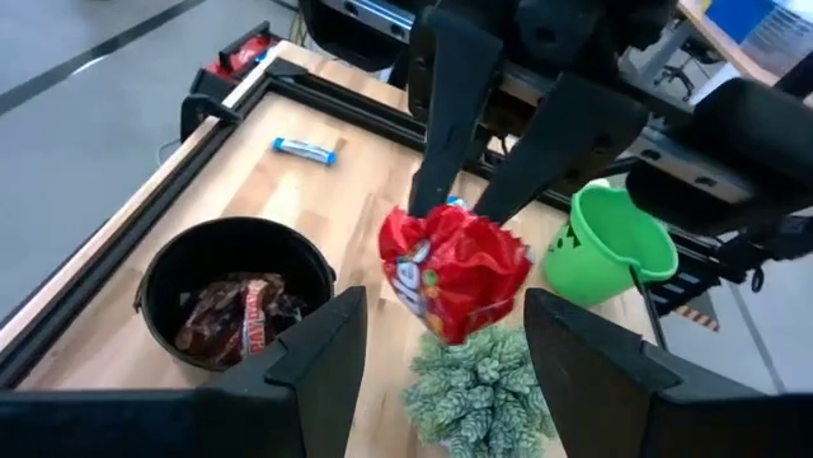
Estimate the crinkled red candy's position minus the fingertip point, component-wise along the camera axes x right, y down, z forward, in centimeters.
(0.2, -0.9, 0.7)
